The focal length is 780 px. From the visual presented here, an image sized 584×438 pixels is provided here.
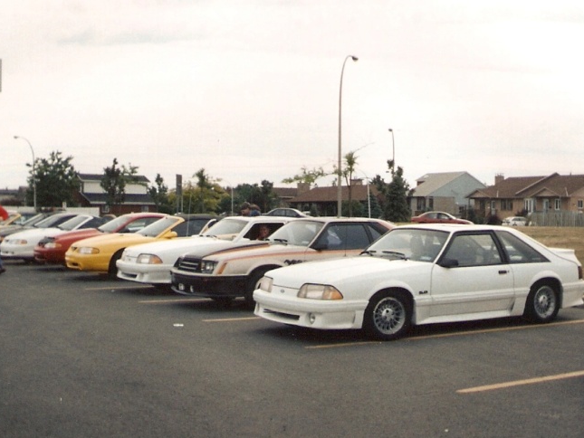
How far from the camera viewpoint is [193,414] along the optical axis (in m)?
5.49

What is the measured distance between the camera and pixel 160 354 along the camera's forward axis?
7.77m

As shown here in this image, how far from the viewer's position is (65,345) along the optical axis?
824cm

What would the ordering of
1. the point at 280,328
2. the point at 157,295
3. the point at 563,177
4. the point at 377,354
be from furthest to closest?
the point at 563,177 > the point at 157,295 > the point at 280,328 > the point at 377,354

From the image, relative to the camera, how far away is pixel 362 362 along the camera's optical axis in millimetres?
7412

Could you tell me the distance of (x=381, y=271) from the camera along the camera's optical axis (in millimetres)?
8650

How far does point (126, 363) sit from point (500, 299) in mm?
4548

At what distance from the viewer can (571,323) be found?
384 inches

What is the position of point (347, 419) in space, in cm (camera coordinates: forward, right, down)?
(540, 38, 138)

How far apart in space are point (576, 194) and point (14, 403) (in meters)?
73.4

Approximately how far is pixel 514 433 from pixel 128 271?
9.33m

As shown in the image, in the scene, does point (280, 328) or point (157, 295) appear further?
point (157, 295)

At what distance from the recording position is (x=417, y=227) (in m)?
9.82

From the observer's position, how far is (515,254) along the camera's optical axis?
9.61 meters

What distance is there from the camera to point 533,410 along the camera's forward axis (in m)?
5.63

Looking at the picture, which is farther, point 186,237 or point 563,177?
point 563,177

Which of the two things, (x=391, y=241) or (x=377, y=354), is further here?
(x=391, y=241)

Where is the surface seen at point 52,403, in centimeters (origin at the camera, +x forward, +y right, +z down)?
(582, -175, 135)

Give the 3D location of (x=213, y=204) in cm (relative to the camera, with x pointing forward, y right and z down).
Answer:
(6963, -698, -125)

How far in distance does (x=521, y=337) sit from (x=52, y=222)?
18.1 metres

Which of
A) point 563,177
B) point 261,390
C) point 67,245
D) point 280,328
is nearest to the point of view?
point 261,390

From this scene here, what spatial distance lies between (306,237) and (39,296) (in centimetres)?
454

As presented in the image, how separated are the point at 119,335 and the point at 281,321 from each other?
1.84 m
